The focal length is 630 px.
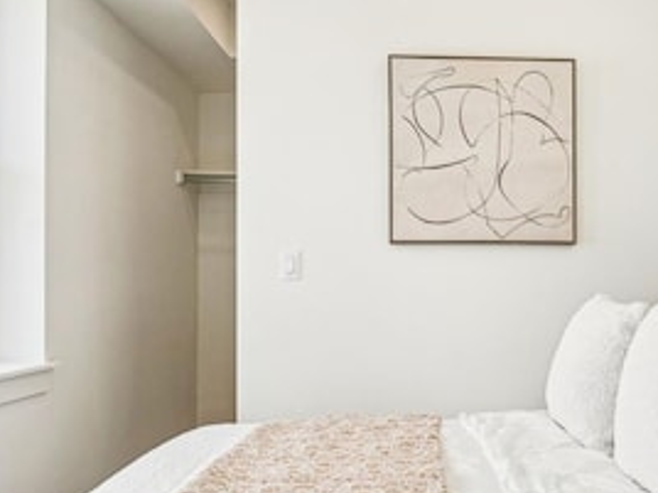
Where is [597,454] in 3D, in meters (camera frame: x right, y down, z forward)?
(0.71, 0.55, 1.50)

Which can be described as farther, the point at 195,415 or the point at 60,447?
the point at 195,415

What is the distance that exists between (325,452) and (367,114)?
55.4 inches

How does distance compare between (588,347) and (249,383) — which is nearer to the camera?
(588,347)

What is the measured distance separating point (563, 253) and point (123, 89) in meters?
2.23

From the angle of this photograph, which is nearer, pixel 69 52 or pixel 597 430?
pixel 597 430

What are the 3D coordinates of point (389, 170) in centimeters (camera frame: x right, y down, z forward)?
(26, -29, 253)

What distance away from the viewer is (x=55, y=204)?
107 inches

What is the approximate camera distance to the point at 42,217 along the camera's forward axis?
2624 mm

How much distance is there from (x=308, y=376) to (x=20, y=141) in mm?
1380

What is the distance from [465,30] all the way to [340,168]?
749 mm

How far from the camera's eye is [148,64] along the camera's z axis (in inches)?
143

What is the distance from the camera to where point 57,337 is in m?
2.70

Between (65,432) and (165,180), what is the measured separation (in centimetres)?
157

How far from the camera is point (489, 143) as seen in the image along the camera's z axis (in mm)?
2470

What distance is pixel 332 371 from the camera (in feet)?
8.30

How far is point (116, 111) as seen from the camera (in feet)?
10.7

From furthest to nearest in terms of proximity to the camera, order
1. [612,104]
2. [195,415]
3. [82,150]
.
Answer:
[195,415] → [82,150] → [612,104]

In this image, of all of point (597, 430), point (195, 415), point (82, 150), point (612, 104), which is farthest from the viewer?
point (195, 415)

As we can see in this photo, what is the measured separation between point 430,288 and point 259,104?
989 mm

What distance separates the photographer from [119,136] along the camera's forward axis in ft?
10.7

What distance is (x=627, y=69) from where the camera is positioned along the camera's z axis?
8.10 feet

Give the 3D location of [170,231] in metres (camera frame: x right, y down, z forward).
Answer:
(-0.85, -0.06, 3.85)
